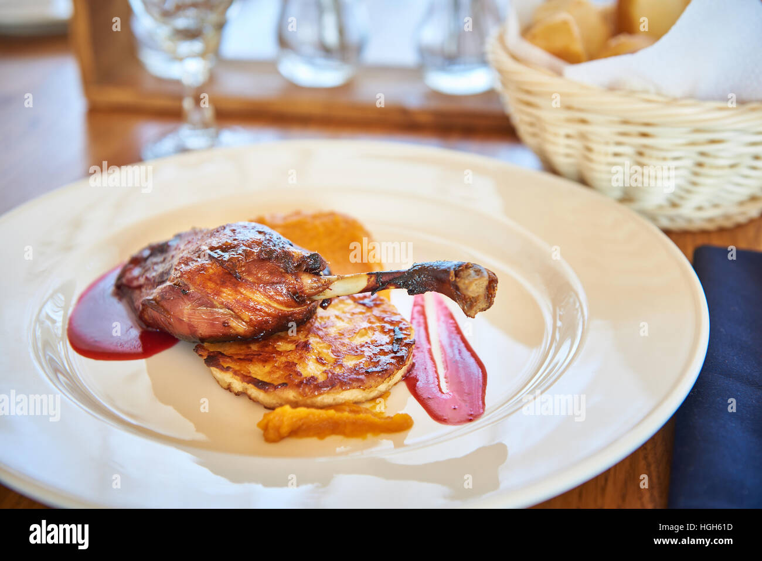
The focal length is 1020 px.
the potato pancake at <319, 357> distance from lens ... 0.432 metres
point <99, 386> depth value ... 0.430 metres
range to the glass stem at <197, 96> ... 0.696 metres
